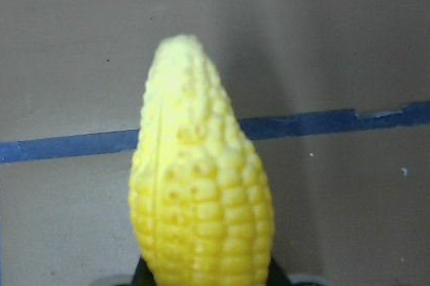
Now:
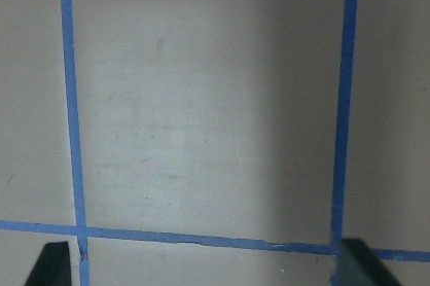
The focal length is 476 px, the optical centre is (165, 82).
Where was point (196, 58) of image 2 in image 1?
out of view
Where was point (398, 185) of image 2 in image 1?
out of view
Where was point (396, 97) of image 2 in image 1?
out of view
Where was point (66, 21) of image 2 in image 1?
out of view
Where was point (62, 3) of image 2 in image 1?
out of view
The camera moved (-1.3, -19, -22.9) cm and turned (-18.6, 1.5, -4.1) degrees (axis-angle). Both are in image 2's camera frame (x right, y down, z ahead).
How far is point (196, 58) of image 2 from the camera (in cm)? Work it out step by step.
In image 1: out of view, so can't triangulate
Estimated depth ≈ 40.7 cm
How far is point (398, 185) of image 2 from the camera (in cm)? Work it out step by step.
In image 1: out of view, so can't triangulate
Estimated depth ≈ 40.0 cm
